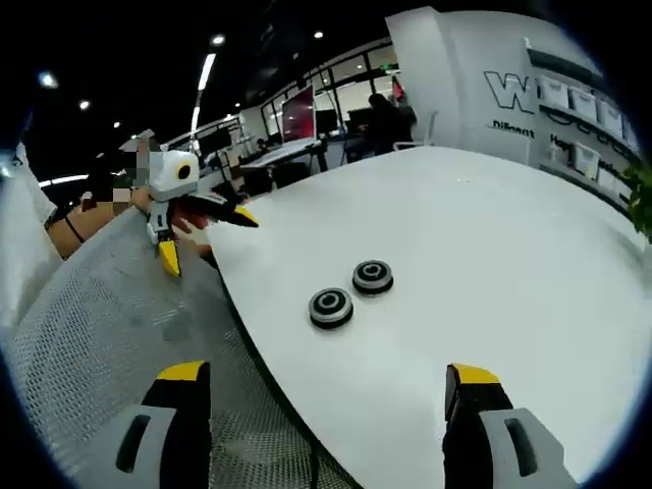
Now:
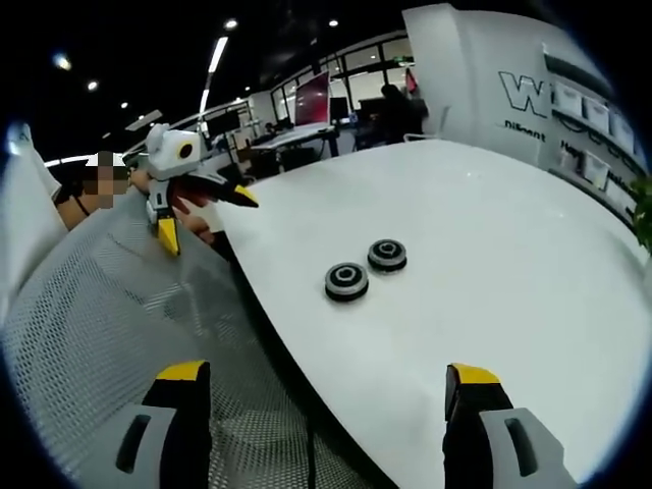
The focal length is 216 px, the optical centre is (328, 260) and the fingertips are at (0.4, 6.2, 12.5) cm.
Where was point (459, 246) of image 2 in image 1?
[450, 257]
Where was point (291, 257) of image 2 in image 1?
[279, 282]
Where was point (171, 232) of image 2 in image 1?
[172, 255]
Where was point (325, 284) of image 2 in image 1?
[309, 313]
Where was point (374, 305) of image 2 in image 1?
[361, 328]
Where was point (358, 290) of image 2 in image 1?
[342, 315]
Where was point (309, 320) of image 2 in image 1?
[295, 348]
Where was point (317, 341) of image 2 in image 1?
[303, 370]
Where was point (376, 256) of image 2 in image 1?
[361, 279]
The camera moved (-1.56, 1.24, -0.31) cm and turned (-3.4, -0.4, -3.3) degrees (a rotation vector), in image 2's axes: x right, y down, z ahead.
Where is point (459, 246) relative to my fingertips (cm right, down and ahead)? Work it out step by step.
In image 1: (450, 257)
Lens distortion: too large to triangulate
Estimated depth: about 24.2 cm
Right of the camera: about 17.1 cm
Down from the camera: about -1.9 cm
From the fingertips = (right, down, depth) - fingertips = (17.1, -1.9, 24.2) - (0.4, 6.2, 12.5) = (16.7, -8.1, 11.7) cm
If I closed now, would that point be between the fingertips? no
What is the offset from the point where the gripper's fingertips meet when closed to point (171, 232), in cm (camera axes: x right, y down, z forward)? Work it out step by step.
In image 1: (172, 255)
Lens distortion: too large to triangulate
Estimated depth: about 20.9 cm
Right of the camera: about -18.9 cm
Down from the camera: about -3.4 cm
From the fingertips = (right, down, depth) - fingertips = (-18.9, -3.4, 20.9) - (0.4, 6.2, 12.5) = (-19.3, -9.6, 8.4) cm
If I closed now, would that point be between the fingertips? no
